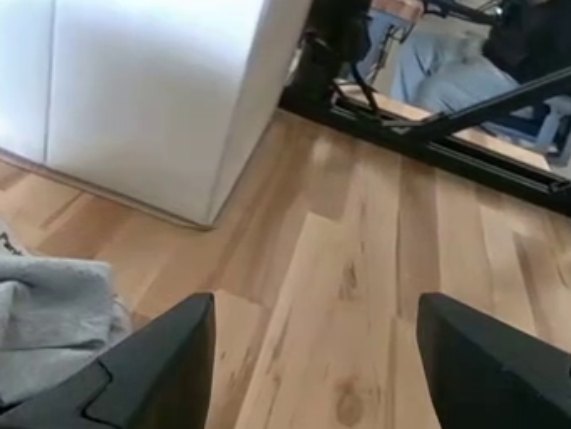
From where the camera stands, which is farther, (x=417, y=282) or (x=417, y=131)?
(x=417, y=131)

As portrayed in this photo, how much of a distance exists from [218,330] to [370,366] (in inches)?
4.39

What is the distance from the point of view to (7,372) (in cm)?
24.2

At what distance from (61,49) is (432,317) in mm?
370

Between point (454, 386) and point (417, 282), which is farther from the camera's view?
point (417, 282)

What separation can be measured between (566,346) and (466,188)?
0.831 feet

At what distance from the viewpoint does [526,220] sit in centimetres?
66.0

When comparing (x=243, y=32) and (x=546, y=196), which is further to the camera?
(x=546, y=196)

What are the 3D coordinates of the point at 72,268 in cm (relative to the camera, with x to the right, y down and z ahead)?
(-11.4, 2.9, 28.6)

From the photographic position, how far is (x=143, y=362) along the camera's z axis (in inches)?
2.84

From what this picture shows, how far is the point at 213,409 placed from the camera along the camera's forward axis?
31.7 centimetres

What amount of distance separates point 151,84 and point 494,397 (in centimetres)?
35.8

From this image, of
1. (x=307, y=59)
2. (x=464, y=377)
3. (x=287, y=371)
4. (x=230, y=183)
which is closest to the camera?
(x=464, y=377)

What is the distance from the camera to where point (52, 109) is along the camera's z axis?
415 millimetres

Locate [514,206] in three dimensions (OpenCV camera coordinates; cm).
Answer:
(28.6, -0.9, 68.2)

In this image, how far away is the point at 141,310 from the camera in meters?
0.360

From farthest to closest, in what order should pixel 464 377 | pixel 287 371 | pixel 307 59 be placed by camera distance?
1. pixel 307 59
2. pixel 287 371
3. pixel 464 377

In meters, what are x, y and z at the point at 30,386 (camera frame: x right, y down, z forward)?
(-0.118, 0.080, 0.246)

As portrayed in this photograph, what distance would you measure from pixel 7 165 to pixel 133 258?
143 millimetres

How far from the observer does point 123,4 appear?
361 mm

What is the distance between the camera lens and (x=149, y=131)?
41.2 cm

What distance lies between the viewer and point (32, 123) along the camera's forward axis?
425mm

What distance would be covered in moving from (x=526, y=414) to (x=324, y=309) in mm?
351
